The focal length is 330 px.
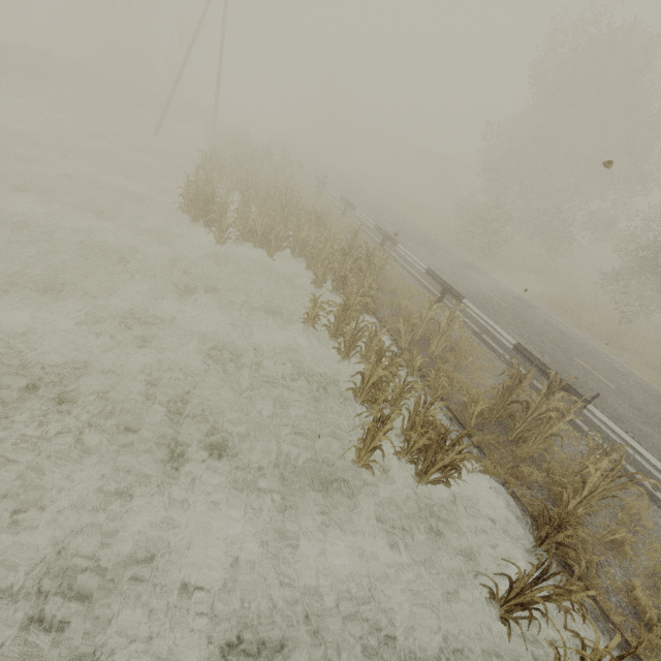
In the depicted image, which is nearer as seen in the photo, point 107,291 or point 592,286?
point 107,291

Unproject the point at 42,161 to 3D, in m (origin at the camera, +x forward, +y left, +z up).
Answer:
(13.57, 11.81, 6.93)

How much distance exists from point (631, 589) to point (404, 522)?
373cm

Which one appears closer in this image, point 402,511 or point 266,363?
point 402,511

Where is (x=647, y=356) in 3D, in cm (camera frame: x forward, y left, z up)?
(1538, -1473, -123)

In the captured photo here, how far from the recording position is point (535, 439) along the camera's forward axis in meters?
7.04

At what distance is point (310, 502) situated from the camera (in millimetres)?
5516

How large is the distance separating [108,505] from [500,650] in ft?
19.0

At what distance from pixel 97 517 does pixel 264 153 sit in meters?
22.5

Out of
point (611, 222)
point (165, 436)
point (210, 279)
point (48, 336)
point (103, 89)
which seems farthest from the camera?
point (103, 89)

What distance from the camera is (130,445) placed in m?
5.35

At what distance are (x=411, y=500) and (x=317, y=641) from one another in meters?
2.75

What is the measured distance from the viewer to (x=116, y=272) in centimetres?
905

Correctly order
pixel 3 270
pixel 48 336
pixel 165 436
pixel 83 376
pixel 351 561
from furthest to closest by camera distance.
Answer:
pixel 3 270
pixel 48 336
pixel 83 376
pixel 165 436
pixel 351 561

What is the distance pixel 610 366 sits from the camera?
13.0 meters

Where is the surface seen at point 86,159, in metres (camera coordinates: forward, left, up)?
(15.41, 11.39, 7.97)

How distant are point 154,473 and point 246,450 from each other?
4.80ft

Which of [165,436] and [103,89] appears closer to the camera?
[165,436]

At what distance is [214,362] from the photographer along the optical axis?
24.6ft

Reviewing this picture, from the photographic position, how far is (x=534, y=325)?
45.5 ft

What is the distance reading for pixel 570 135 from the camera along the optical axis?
25078 millimetres

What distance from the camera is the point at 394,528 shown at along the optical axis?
5598mm
